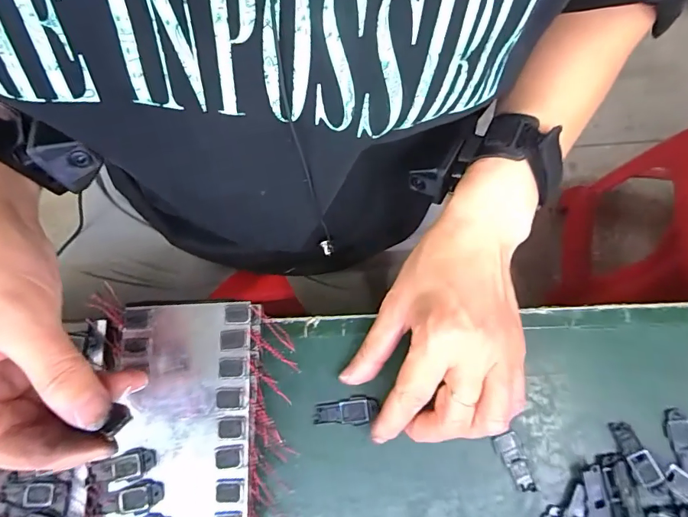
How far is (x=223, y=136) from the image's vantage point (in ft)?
0.679

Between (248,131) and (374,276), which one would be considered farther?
(374,276)

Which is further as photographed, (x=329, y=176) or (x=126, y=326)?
(x=126, y=326)

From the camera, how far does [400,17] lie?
16.0cm

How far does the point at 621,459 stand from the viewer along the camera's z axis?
25.7 centimetres

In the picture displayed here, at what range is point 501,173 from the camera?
263 millimetres

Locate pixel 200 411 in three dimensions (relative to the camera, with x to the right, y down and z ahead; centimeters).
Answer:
(-8.6, 9.2, 25.8)

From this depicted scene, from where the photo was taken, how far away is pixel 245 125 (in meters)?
0.201

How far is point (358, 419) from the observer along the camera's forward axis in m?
0.273

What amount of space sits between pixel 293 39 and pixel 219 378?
0.193m

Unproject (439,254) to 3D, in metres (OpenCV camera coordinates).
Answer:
(0.056, -0.002, 0.250)

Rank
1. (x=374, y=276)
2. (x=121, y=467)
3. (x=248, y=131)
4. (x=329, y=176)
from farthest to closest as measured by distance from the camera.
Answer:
(x=374, y=276)
(x=121, y=467)
(x=329, y=176)
(x=248, y=131)

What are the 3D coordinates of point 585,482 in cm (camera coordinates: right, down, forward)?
(14.2, 13.2, 25.3)

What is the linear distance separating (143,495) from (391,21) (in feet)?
0.896

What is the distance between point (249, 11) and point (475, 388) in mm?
207

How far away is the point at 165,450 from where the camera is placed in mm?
253

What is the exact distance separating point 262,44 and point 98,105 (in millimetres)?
80

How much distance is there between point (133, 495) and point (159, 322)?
0.325ft

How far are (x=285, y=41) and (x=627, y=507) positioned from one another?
1.007 feet

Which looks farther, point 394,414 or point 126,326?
point 126,326

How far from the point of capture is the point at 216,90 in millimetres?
187

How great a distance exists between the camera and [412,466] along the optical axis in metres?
0.265

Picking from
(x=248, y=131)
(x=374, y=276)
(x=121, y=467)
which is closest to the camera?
(x=248, y=131)
